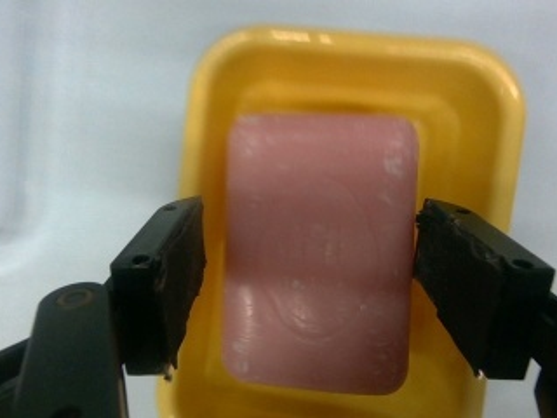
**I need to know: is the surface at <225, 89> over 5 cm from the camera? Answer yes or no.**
yes

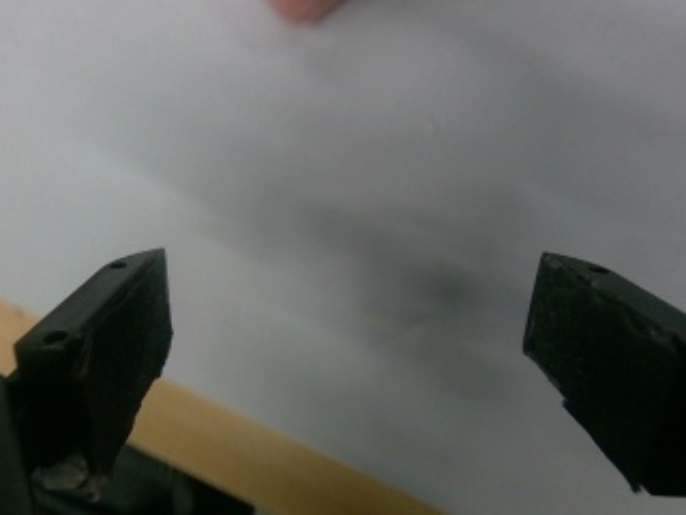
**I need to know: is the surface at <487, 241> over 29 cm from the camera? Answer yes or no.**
no

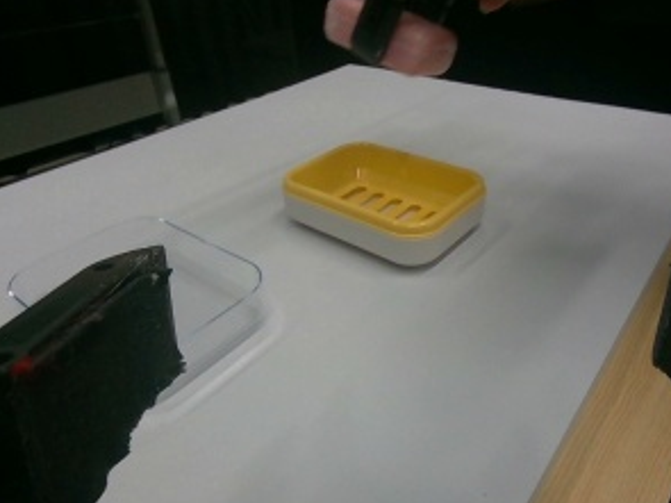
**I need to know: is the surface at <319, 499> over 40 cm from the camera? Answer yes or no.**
no

